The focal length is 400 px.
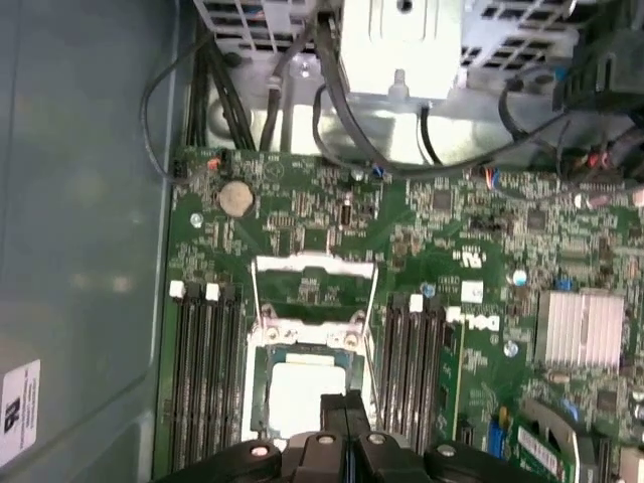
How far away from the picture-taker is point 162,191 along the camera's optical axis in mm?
233

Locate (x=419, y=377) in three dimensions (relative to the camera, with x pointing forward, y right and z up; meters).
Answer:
(0.235, 0.059, -0.078)

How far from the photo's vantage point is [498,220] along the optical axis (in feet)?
0.786

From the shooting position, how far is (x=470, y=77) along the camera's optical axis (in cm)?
25.2

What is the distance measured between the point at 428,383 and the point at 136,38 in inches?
9.48

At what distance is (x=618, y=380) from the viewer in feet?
0.788

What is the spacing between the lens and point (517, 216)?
9.43 inches

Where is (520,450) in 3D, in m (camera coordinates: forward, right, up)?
(0.209, 0.106, -0.108)

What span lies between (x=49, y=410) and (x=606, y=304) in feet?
0.926

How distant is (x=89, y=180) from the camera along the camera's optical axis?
161 millimetres

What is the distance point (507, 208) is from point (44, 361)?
0.242m

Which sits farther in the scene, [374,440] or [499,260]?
[499,260]

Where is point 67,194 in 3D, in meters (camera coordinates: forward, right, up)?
(0.148, -0.094, 0.019)

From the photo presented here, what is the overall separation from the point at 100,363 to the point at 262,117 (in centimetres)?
16.9

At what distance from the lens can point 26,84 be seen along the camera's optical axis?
0.409ft

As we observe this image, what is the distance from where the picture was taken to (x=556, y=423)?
0.187 metres

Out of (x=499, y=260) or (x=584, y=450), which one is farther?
(x=499, y=260)

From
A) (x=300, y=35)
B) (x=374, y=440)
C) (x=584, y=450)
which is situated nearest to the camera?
(x=374, y=440)

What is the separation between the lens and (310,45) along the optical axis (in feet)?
0.758

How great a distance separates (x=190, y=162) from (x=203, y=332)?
0.102 metres

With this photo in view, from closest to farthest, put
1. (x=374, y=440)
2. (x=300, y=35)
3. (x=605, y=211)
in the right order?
(x=374, y=440)
(x=300, y=35)
(x=605, y=211)

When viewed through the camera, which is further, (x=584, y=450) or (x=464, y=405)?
(x=464, y=405)

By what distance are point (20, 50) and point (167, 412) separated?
19.8cm
